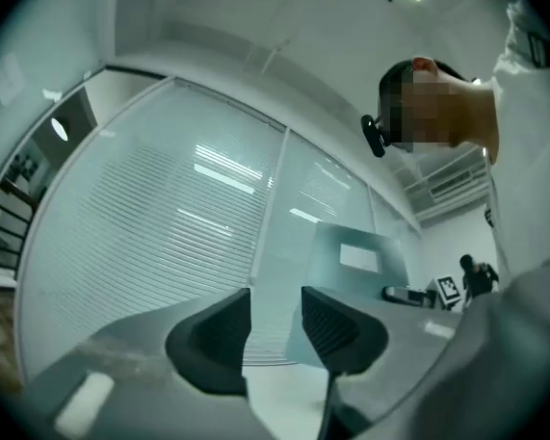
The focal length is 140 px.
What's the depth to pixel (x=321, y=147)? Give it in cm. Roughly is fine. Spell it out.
one hundred eighteen centimetres
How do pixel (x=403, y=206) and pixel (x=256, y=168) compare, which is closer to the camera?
pixel (x=256, y=168)
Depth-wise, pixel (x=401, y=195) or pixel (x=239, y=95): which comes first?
pixel (x=239, y=95)
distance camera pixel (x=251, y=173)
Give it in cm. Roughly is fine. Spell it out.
seventy-eight centimetres
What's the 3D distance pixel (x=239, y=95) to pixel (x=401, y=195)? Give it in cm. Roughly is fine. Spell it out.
two hundred sixty-six centimetres
